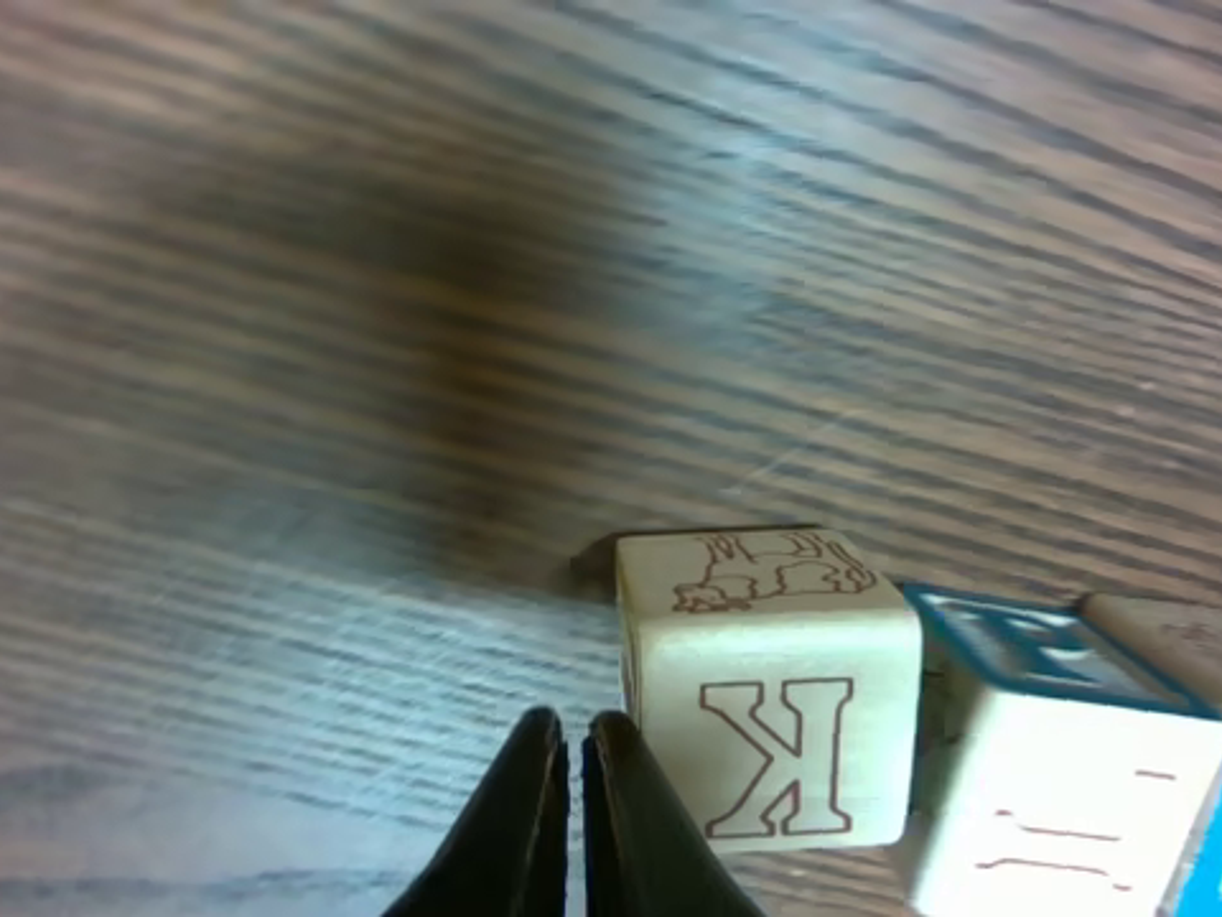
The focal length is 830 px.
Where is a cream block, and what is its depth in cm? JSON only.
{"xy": [767, 714], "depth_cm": 9.1}
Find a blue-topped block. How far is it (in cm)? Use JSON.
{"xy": [1029, 645], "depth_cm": 10.4}
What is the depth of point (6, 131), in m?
0.099
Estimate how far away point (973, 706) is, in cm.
9.2
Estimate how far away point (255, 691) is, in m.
0.119
